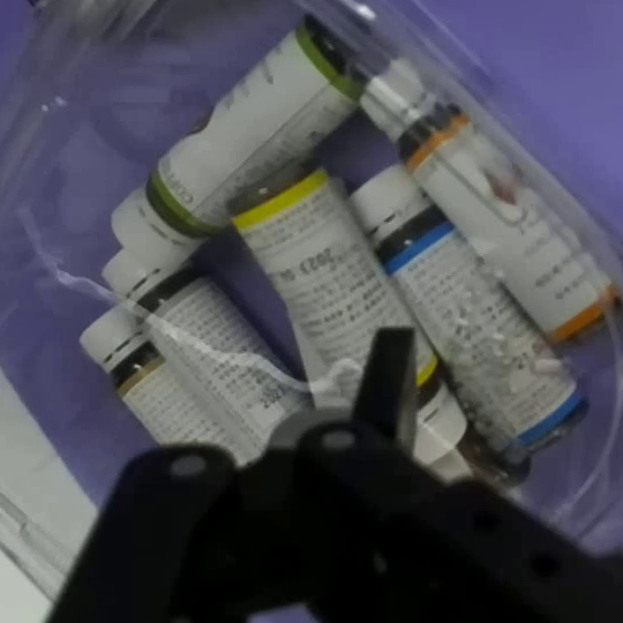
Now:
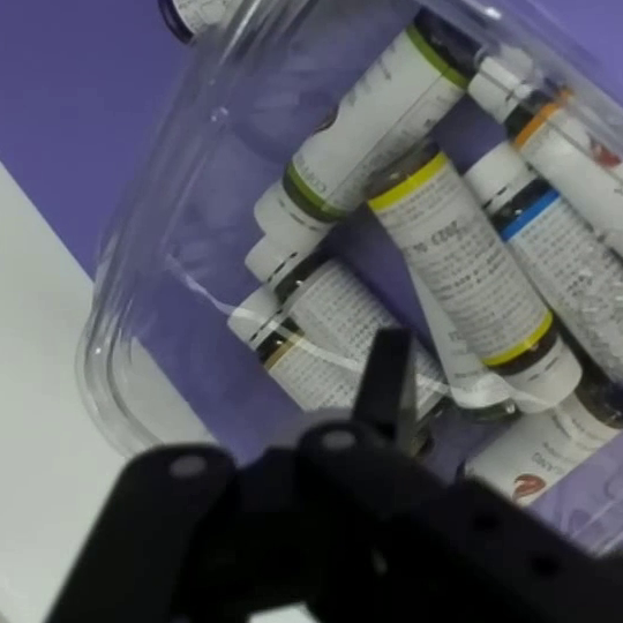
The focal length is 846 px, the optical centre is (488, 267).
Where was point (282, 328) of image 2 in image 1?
[139, 351]
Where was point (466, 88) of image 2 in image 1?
[358, 101]
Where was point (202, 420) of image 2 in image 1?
[53, 445]
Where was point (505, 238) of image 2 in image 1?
[390, 271]
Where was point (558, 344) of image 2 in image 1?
[442, 393]
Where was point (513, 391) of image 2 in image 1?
hidden
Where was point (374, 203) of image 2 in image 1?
[238, 221]
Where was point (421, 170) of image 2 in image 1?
[293, 188]
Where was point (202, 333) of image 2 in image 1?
[51, 348]
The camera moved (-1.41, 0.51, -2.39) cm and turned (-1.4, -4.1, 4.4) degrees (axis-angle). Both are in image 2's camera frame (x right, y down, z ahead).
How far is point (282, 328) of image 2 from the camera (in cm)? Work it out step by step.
In image 1: (139, 351)
Lens distortion: small
Without the rotation = (139, 351) rotated by (1.4, 4.1, -4.4) degrees = (215, 352)
Parallax in x = 215 − 282 = -67 px
Pixels from centre = 215 − 488 = -273 px
Depth = (focal length × move right − pixels from centre × move ahead) / parallax = (846 × (-1.41) − (-273) × (-2.39)) / (-67) = (-1192.86 − 652.47) / (-67) = -1845.33 / (-67) = 27.5 cm
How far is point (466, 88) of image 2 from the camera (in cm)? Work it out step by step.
In image 1: (358, 101)
Lens distortion: small
Without the rotation = (358, 101) rotated by (1.4, 4.1, -4.4) degrees = (406, 89)
Parallax in x = 406 − 466 = -60 px
Pixels from centre = 406 − 488 = -82 px
Depth = (focal length × move right − pixels from centre × move ahead) / parallax = (846 × (-1.41) − (-82) × (-2.39)) / (-60) = (-1192.86 − 195.98) / (-60) = -1388.84 / (-60) = 23.1 cm
